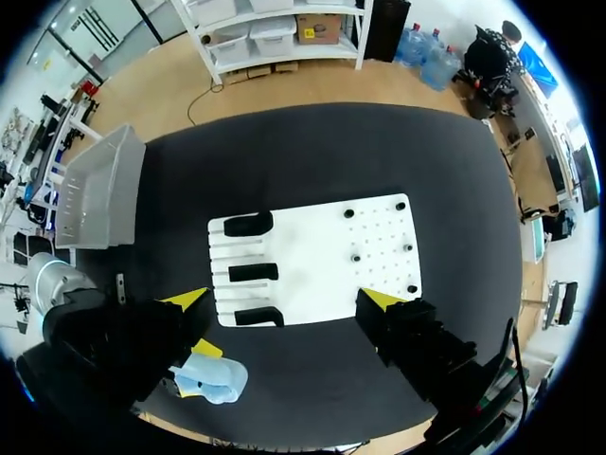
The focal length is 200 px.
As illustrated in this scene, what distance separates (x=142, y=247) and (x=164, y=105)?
174.8 cm

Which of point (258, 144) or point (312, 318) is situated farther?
point (258, 144)

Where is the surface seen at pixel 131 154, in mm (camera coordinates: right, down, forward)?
(-310, -130, 279)

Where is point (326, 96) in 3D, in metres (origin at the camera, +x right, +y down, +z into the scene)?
(0.241, -0.869, 1.184)

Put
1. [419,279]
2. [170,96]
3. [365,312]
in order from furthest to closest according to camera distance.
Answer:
[170,96]
[419,279]
[365,312]

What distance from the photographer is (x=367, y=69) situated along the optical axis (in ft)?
3.94

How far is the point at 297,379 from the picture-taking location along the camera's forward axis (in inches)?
9.16

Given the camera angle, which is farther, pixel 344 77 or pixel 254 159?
pixel 344 77

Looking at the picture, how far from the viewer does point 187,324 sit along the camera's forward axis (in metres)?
0.07

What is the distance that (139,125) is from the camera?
132.1 centimetres

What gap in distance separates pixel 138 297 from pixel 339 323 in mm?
352

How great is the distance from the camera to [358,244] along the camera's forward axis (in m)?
0.26

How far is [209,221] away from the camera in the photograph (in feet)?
0.94

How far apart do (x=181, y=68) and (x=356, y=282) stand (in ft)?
7.89

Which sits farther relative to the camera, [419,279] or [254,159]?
[254,159]

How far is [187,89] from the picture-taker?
1.32 metres

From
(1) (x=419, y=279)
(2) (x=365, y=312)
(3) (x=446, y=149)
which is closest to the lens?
(2) (x=365, y=312)

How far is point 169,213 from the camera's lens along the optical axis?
29.4cm

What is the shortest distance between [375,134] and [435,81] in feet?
5.46

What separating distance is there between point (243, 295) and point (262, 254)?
2.48 inches

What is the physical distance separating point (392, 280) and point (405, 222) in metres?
0.08

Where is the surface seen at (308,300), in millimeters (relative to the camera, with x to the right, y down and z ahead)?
(22, 104, 248)

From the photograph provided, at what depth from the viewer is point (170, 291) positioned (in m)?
0.27
